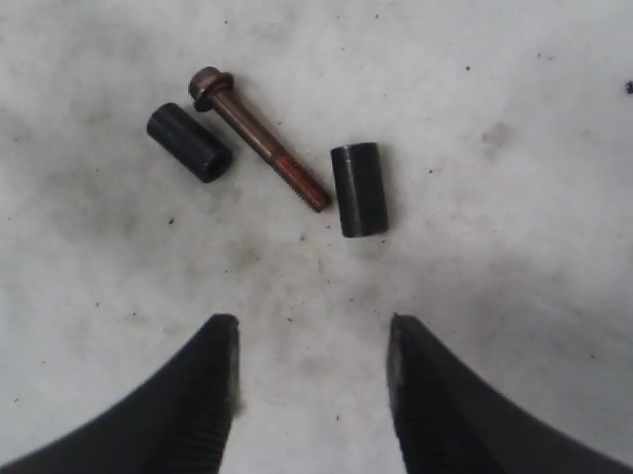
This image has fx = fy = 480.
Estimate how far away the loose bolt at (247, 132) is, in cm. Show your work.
Actual size ≈ 6.5 cm
Endpoints: (197, 72), (299, 196)
Size in the image = √((299 − 197)² + (196 − 72)²) = 161 px
Depth = focal length × actual size / size in the image = 480 × 6.5 / 161 = 19.4 cm
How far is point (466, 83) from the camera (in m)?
0.176
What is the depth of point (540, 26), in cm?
16.6
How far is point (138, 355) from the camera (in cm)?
23.9
